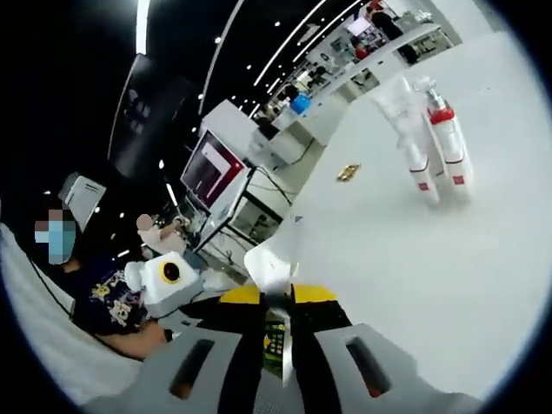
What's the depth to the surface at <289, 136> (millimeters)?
3777 mm

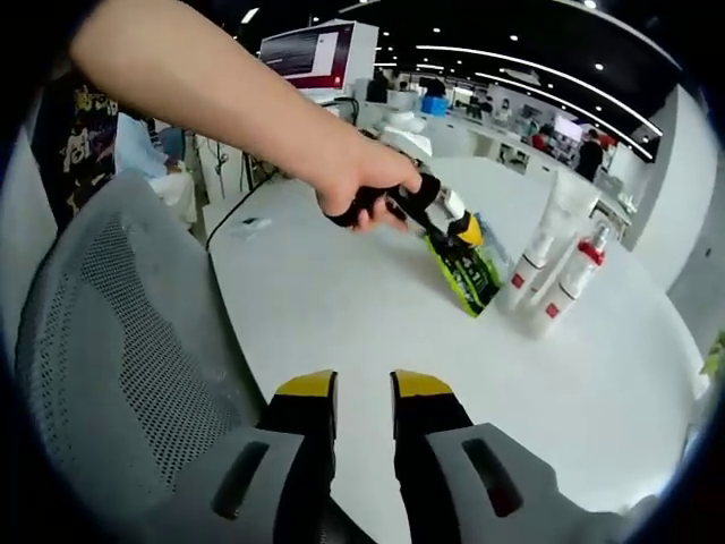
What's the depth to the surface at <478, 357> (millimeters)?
223 mm

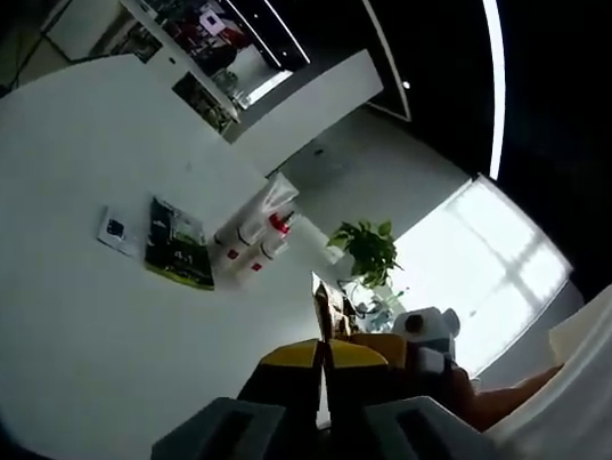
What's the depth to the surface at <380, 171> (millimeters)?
2968 mm

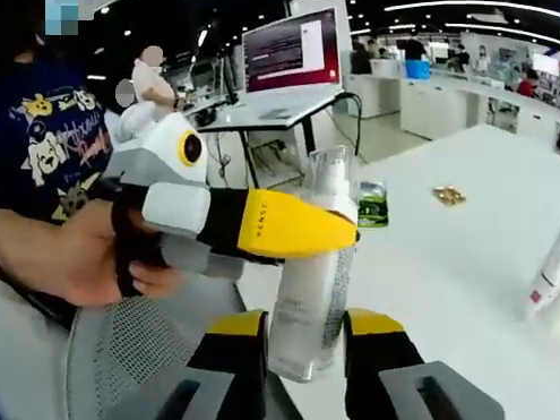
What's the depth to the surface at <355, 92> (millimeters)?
3340 mm

